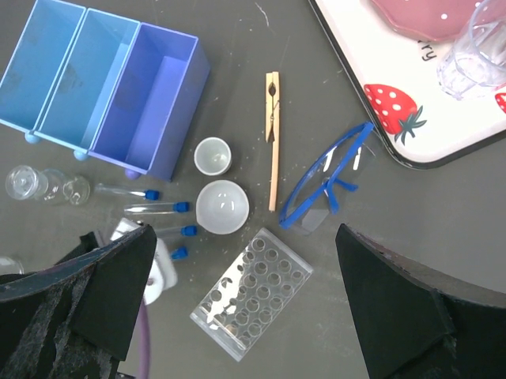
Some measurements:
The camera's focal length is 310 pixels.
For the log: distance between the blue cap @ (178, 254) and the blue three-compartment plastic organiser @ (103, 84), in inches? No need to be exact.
About 10 inches, straight-line.

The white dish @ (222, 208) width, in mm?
Around 65 millimetres, I'd say.

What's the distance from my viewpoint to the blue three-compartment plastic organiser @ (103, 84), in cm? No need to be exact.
It's about 43 centimetres away.

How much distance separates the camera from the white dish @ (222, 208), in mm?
Somewhere near 384 millimetres.

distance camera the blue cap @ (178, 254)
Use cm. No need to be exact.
The blue cap @ (178, 254) sits about 39 centimetres away.

